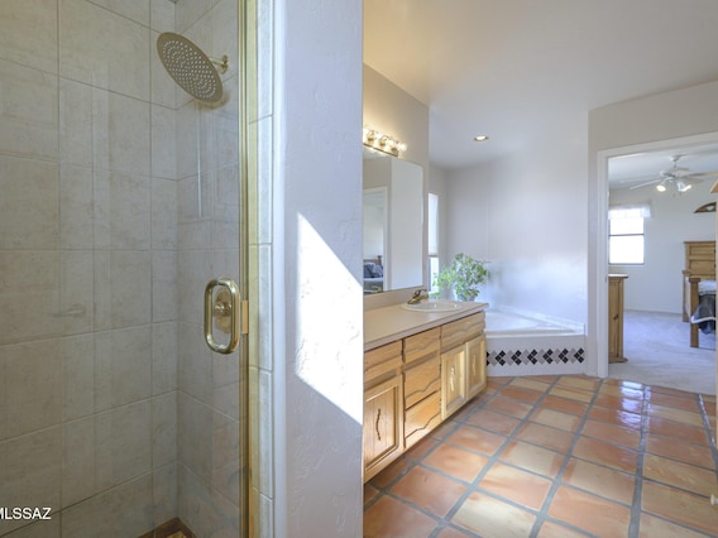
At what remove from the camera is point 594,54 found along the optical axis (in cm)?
254

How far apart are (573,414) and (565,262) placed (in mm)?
1786

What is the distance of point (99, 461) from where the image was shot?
1.25 meters

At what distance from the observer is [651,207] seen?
273 inches

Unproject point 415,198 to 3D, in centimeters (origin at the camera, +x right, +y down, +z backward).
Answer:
(48, -61, -309)

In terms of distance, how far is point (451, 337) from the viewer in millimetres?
2480

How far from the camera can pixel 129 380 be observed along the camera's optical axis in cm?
131

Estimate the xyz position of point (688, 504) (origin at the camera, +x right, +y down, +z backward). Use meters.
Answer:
(1.54, 1.10, -1.71)

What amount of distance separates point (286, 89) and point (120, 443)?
138cm

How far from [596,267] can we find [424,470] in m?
2.72

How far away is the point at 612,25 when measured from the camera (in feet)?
7.31

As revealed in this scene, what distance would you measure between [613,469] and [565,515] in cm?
58

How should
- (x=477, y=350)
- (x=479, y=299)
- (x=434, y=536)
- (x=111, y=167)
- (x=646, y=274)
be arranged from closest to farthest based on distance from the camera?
(x=111, y=167), (x=434, y=536), (x=477, y=350), (x=479, y=299), (x=646, y=274)

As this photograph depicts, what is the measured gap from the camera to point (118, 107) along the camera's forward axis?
1.26 meters

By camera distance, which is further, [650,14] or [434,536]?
[650,14]

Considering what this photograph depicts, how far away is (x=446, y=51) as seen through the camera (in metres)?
2.44

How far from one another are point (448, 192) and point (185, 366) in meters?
4.98

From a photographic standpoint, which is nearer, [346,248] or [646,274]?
[346,248]

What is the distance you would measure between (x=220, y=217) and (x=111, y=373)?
78 cm

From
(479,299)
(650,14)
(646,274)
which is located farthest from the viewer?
(646,274)

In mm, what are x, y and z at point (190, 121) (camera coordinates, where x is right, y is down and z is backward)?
(-582, -507, -1191)

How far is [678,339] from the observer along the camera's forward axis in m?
4.98
